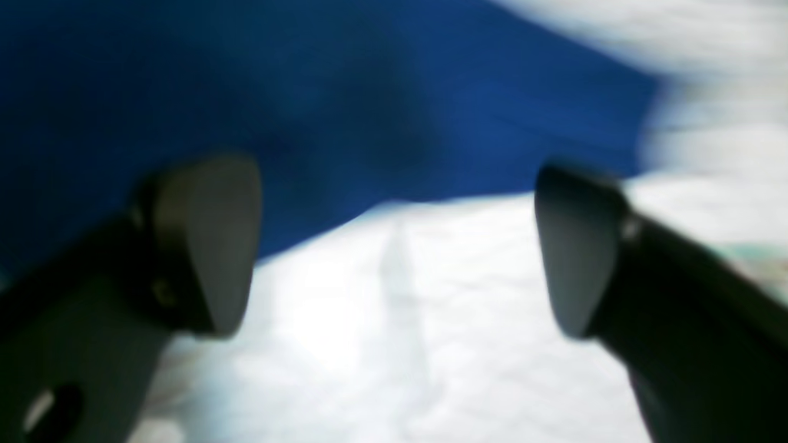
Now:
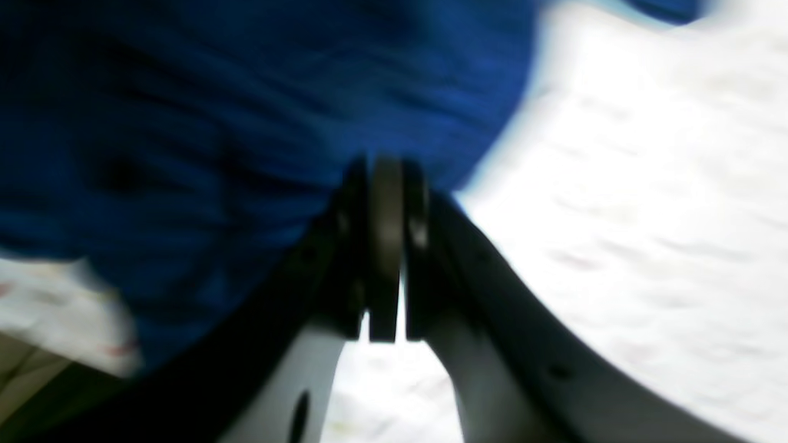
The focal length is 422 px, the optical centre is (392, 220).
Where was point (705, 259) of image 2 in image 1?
[492, 299]
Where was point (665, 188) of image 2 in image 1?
[429, 245]
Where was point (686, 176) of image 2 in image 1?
[443, 230]
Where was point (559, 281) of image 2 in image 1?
[362, 358]
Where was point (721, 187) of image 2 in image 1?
[478, 232]
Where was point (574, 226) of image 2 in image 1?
[357, 301]
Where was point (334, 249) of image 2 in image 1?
on the gripper
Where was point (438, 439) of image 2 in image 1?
out of view
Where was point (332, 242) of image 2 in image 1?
on the gripper
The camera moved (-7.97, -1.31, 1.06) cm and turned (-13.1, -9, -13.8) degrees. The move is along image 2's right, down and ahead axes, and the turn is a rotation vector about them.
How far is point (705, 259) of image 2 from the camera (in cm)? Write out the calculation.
In image 1: (492, 299)
Lens distortion: small
Without the rotation = (492, 299) rotated by (13.1, 9, 13.8) degrees = (551, 234)
Disparity in x = 551 - 705 = -154 px
Pixels from centre = 551 - 392 = 159 px
Depth = (focal length · move right - pixels from centre · move ahead) / disparity = (422 · (-7.97) - 159 · 1.06) / (-154) = (-3363.34 - 168.54) / (-154) = -3531.88 / (-154) = 22.9 cm
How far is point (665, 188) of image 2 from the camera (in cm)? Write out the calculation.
In image 1: (429, 245)
Lens distortion: small
Without the rotation = (429, 245) rotated by (13.1, 9, 13.8) degrees = (502, 165)
Disparity in x = 502 - 665 = -163 px
Pixels from centre = 502 - 392 = 110 px
Depth = (focal length · move right - pixels from centre · move ahead) / disparity = (422 · (-7.97) - 110 · 1.06) / (-163) = (-3363.34 - 116.6) / (-163) = -3479.94 / (-163) = 21.3 cm
